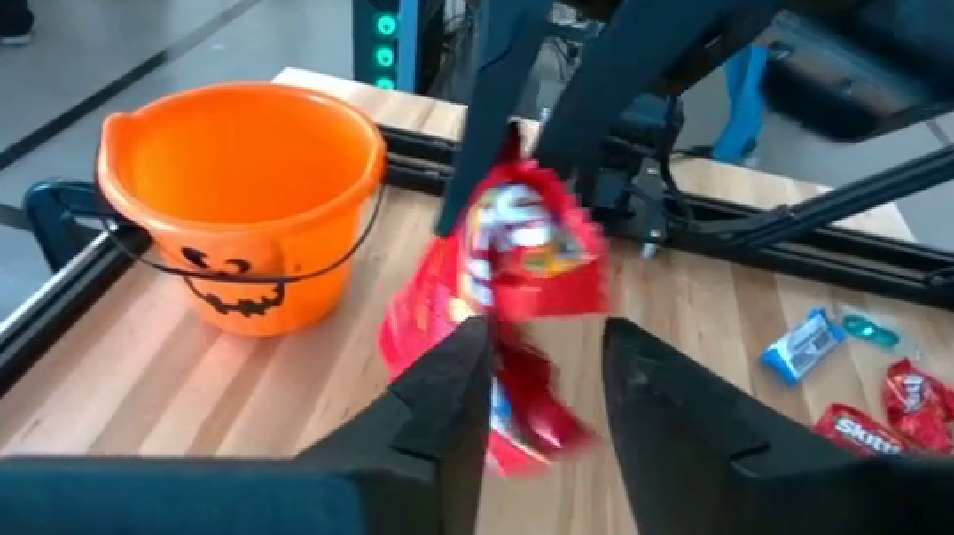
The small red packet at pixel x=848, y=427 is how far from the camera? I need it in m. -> The small red packet at pixel x=848, y=427 sits about 0.422m away.
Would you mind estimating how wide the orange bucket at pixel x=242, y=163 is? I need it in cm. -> Just about 15.5cm.
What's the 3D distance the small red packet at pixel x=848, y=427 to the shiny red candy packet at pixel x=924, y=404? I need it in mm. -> 70mm
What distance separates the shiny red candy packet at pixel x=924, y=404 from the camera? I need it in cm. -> About 43.5cm.
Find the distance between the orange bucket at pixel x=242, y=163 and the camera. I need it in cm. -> I'd estimate 44.0cm.
